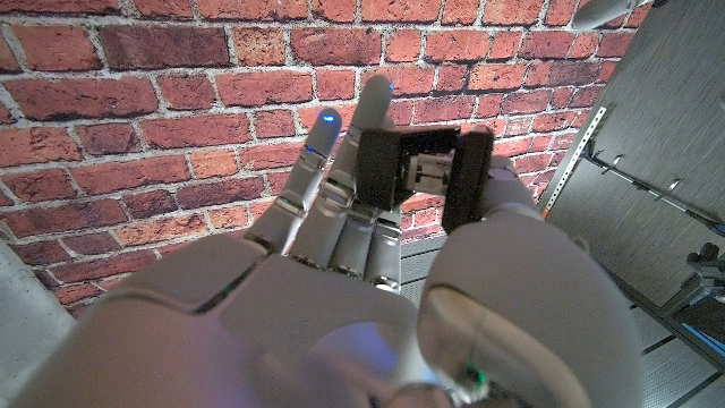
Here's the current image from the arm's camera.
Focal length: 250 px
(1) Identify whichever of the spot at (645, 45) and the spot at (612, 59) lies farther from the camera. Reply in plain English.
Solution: That would be the spot at (645, 45).
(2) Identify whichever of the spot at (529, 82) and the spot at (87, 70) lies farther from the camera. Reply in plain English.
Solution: That would be the spot at (529, 82).
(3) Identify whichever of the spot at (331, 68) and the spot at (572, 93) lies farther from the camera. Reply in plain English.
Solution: That would be the spot at (572, 93).
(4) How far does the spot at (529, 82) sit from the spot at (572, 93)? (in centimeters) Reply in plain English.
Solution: Looks like 20.2 centimetres.
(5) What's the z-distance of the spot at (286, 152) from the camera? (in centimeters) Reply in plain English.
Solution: Approximately 58.9 centimetres.
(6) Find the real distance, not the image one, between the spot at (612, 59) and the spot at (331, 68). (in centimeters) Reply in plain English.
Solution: I get 87.2 centimetres.
